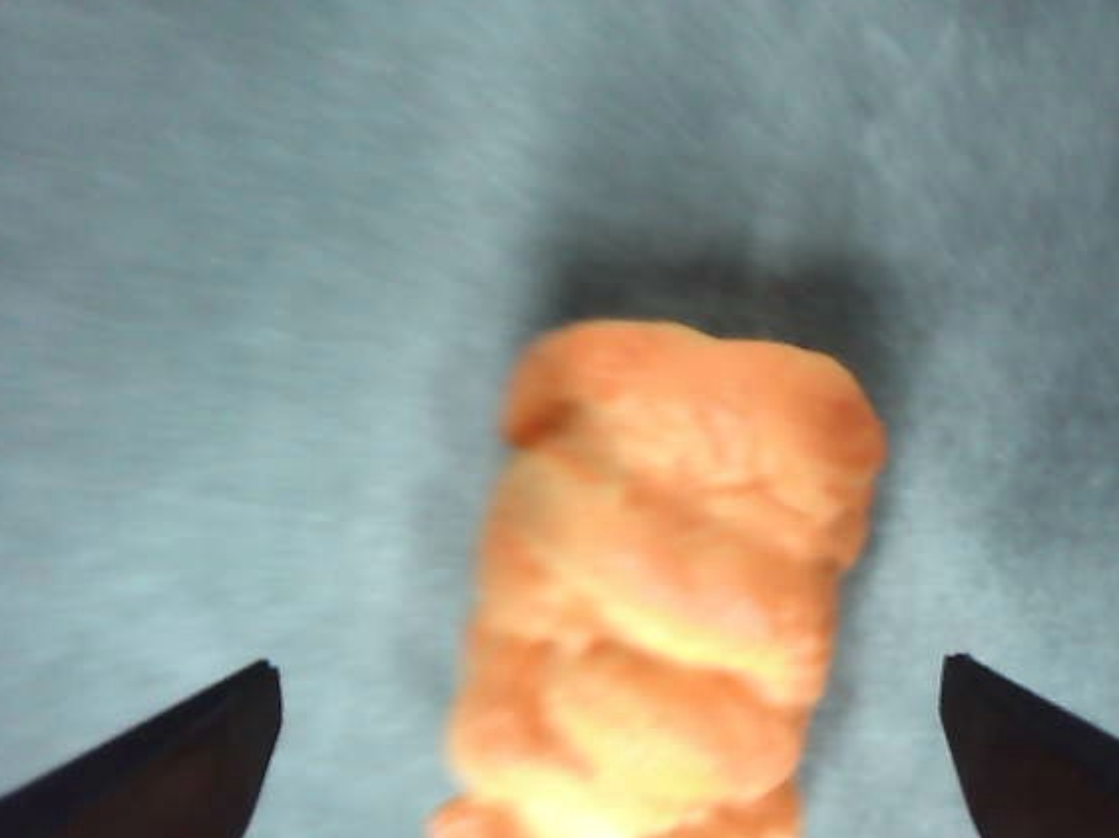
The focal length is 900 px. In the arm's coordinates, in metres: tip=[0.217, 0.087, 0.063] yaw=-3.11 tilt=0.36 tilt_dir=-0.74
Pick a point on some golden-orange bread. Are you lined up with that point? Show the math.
Golden-orange bread: pixel (675, 532)
Going straight down, the gripper lands at: (616, 686)
Offset right in the picture: about 0.007 m
Offset up in the picture: about 0.022 m
Picture right, in the arm's axes = (cos(yaw), sin(yaw)) = (cos(-3.11), sin(-3.11)) = (-1.000, -0.032)
Picture up, in the arm's axes = (-sin(yaw), cos(yaw)) = (0.032, -1.000)
Move = offset right * picture right + offset up * picture up = 0.007 * (-1.000, -0.032) + 0.022 * (0.032, -1.000) = (-0.006, -0.022) m
Target = tip + move = (0.217, 0.087) + (-0.006, -0.022) = (0.211, 0.065) m
Length of the move = sqrt((-0.006)^2 + (-0.022)^2) = 0.023 m
Lined up (within 0.02 m)? 0.023 >= 0.02, so no
